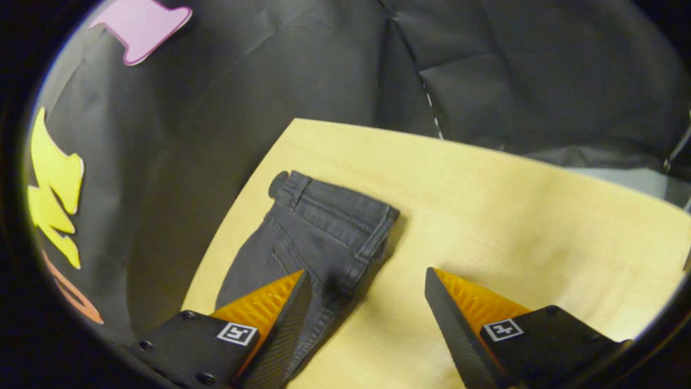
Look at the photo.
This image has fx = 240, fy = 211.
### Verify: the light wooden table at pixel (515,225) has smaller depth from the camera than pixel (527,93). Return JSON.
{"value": true}

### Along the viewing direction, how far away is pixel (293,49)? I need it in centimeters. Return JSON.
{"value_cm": 41.5}

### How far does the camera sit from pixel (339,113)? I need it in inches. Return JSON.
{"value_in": 20.9}

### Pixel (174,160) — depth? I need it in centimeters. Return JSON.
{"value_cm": 36.4}

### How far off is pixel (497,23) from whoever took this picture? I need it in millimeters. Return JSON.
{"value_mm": 323}

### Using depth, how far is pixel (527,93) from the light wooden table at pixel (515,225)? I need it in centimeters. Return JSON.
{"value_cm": 64.5}

